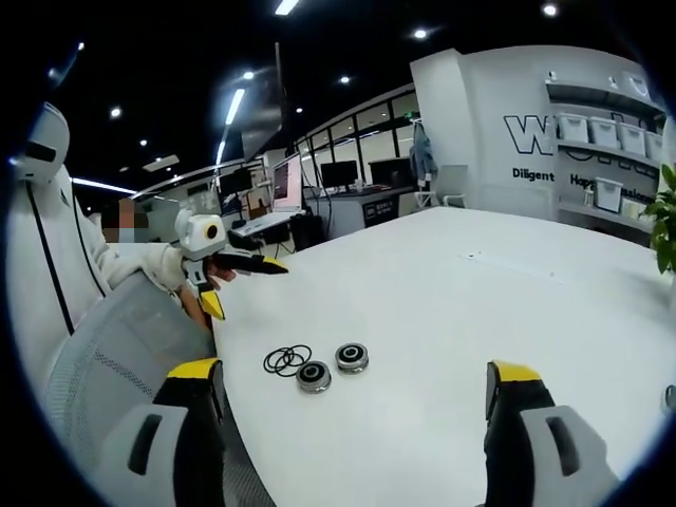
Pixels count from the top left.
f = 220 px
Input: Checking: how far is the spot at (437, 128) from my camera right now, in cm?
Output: 209.3 centimetres.
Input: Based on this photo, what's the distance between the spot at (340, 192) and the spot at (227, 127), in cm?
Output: 289.9 centimetres.
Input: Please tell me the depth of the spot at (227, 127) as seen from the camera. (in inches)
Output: 131.7 inches.
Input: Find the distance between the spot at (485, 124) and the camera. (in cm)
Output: 175.5 centimetres.
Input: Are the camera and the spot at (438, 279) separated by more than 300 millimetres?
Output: Yes.
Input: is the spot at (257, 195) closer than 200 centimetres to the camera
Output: No.
